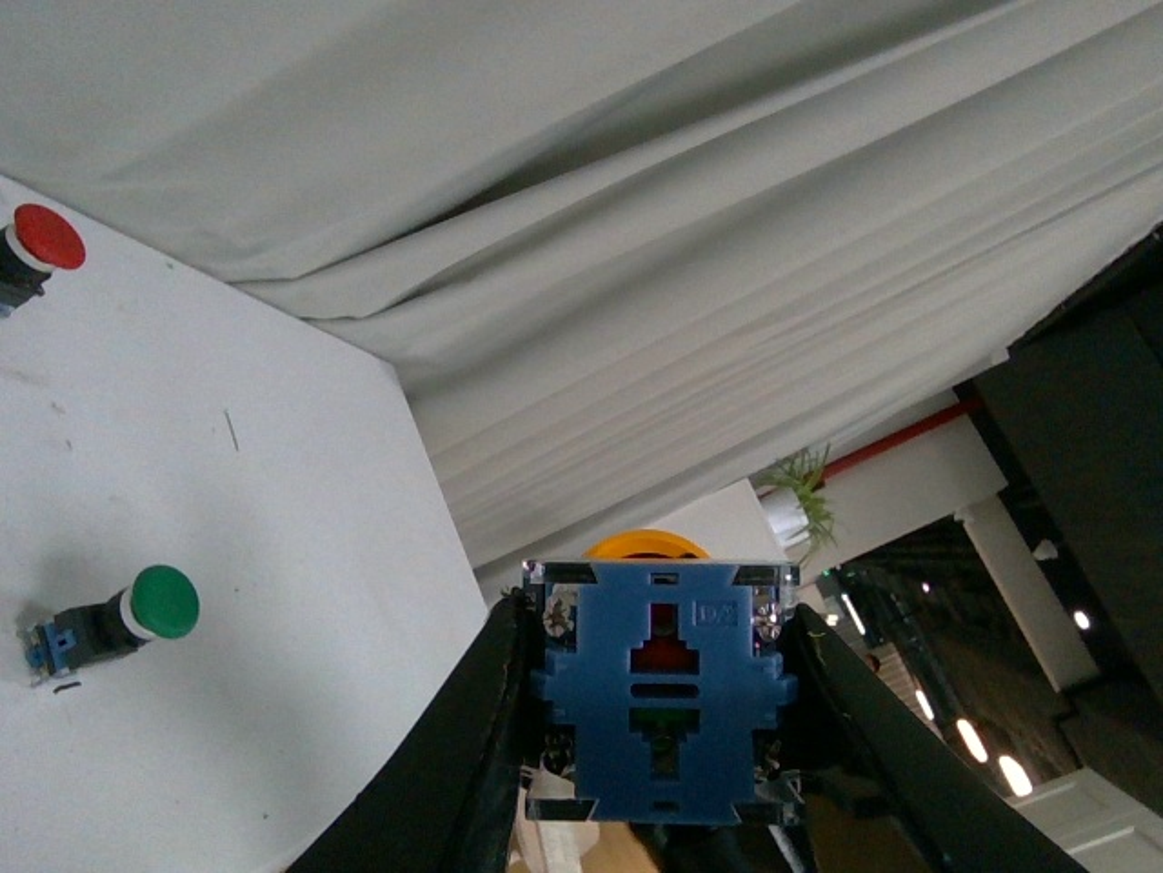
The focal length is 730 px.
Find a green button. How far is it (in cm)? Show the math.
Pixel: (164, 599)
Opposite edges: (165, 566), (165, 637)
Apparent size = 637 - 566 = 71 px
Real size ≈ 3.4 cm
Distance = focal length · real size / apparent size = 730 · 3.4 / 71 = 35.0 cm
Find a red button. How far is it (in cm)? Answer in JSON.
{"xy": [46, 235], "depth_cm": 38.0}
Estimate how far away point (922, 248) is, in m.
1.161
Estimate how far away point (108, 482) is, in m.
0.444
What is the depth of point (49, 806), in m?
0.331
